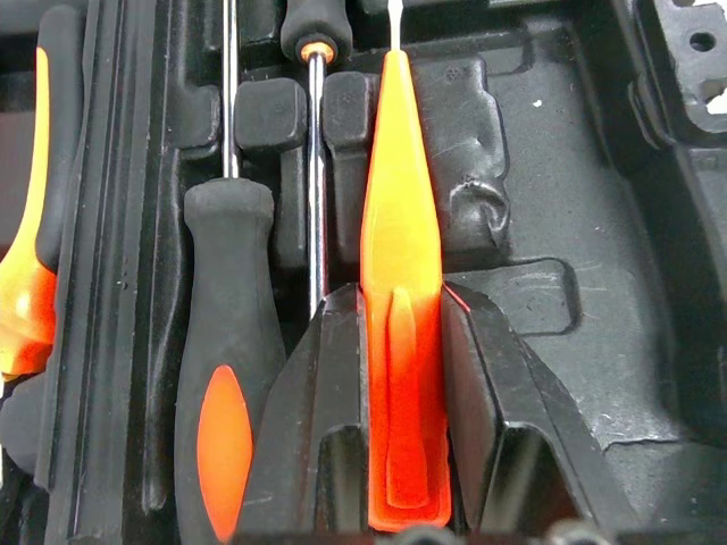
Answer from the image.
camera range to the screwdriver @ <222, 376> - 9.1cm
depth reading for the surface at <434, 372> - 8.6cm
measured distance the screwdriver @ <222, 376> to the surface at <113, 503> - 3.3cm
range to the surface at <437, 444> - 8.4cm
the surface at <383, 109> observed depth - 10.3cm
